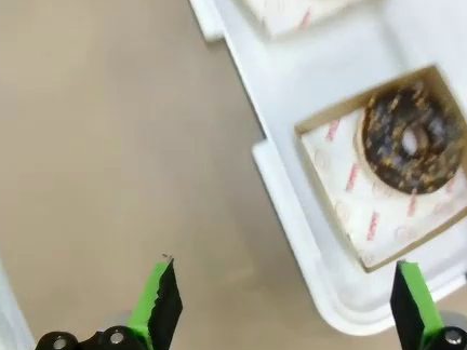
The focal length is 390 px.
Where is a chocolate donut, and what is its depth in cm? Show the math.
Position in the image: (412, 144)
Edge pixels: (396, 91), (429, 193)
Apparent size = sqrt((429 - 396)^2 + (193 - 91)^2) = 107 px
Real size ≈ 8.7 cm
Depth = focal length * real size / apparent size = 390 * 8.7 / 107 = 31.7 cm
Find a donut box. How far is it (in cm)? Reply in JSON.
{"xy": [383, 221], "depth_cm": 32.2}
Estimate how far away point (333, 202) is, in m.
0.317
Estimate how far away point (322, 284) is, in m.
0.295
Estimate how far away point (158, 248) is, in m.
0.306
